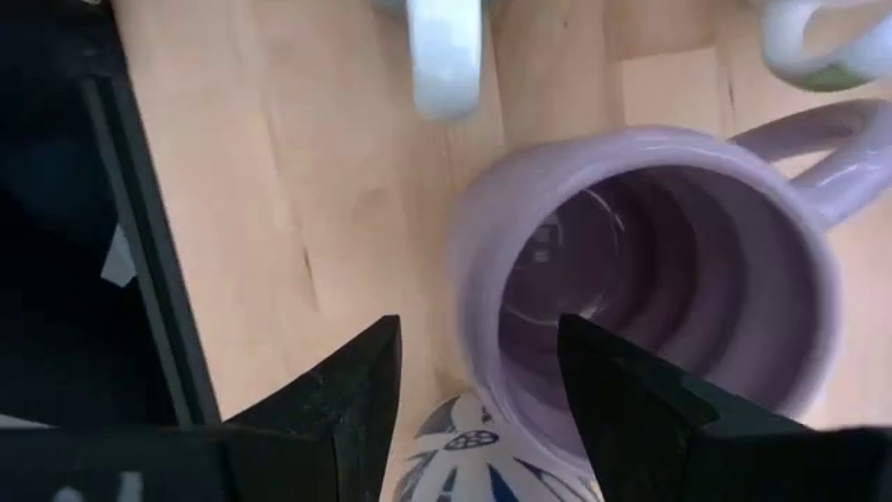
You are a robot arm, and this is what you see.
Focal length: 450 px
[request] If the robot kept only the left half of the image, would the pale purple mug still be visible?
[reply] No.
[request] Seen from the camera, does reaching the handle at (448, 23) from its right put the hand between the pale purple mug and the handle?
[reply] Yes.
[request] In a Cartesian frame with y pointing up over the image, would subtracting the y of the pale purple mug from the y of the handle give a positive or negative number?
[reply] Positive.
[request] Scanning the photo from top to bottom, do you reach the pale purple mug before the handle?
[reply] No.
